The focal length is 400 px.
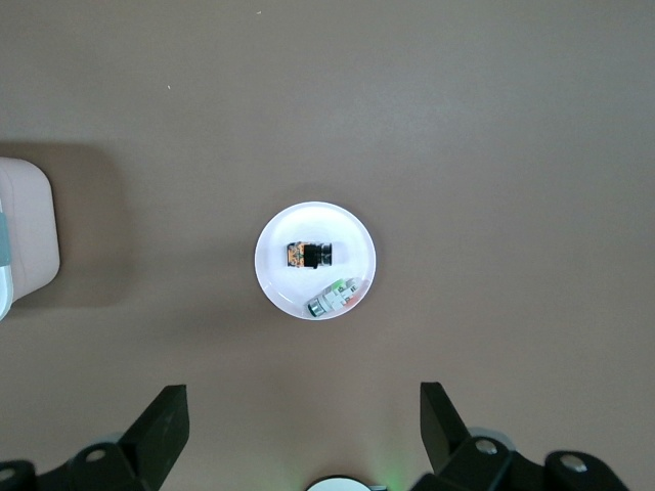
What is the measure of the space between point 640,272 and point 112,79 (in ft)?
2.818

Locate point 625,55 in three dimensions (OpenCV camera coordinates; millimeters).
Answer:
(423, -274, 561)

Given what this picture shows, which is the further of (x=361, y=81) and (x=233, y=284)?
(x=233, y=284)

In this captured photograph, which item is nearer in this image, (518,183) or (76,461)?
(76,461)

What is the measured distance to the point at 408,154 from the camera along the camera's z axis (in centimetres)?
59.1

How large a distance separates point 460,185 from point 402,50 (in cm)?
21.3

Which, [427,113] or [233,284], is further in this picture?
[233,284]

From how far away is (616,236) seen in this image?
60.9 cm

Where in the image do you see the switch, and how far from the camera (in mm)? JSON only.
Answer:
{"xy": [309, 253], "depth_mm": 589}

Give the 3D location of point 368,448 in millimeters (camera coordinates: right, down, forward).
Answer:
(68, 348, 679)

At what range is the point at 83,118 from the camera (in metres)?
0.585

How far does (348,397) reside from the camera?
0.662 meters

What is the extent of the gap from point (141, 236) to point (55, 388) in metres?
0.311

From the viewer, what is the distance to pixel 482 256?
2.024ft

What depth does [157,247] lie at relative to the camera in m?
0.620

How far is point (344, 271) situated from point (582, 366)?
427 millimetres

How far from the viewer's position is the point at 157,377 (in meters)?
0.659

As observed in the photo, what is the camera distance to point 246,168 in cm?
59.7
